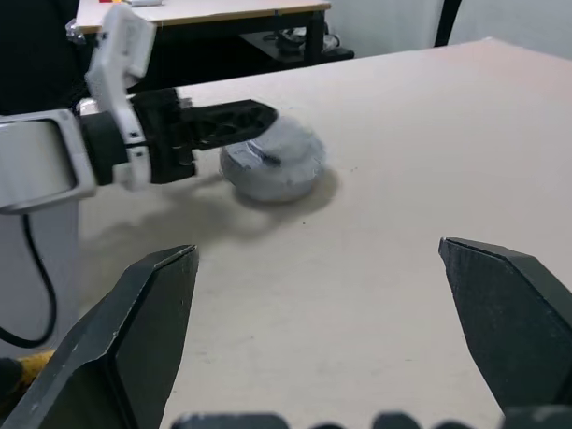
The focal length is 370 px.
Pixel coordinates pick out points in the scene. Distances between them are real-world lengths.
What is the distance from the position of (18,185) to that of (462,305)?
19.1cm

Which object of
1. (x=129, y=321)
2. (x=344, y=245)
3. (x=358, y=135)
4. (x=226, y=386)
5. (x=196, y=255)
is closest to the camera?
(x=129, y=321)

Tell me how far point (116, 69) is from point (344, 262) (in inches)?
6.97

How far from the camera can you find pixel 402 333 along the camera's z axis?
18.9 cm

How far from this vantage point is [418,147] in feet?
1.17

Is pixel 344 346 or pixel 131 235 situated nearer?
pixel 344 346

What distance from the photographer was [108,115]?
0.21 meters

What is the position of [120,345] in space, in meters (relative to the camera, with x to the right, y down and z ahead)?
(-0.027, 0.022, 0.060)

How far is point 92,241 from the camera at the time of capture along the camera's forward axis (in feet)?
0.81

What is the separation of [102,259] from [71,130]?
87mm

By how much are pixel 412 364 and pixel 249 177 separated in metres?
0.17

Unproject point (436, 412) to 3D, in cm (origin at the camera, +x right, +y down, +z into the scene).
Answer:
(6.4, 8.5, 15.6)

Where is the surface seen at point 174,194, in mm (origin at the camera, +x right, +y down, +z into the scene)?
(-89, -16, 292)

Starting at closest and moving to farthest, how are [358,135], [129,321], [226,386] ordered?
[129,321] < [226,386] < [358,135]

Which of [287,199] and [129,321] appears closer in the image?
[129,321]

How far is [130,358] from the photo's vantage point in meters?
0.06

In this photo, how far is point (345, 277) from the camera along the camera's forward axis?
0.22m

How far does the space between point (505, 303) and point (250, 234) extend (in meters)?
0.19

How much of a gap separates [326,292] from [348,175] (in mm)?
129

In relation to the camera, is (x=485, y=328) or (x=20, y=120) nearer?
(x=485, y=328)

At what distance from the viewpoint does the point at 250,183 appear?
0.28 m

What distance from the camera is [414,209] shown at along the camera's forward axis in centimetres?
27.3

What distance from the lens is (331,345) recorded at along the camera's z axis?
185 millimetres
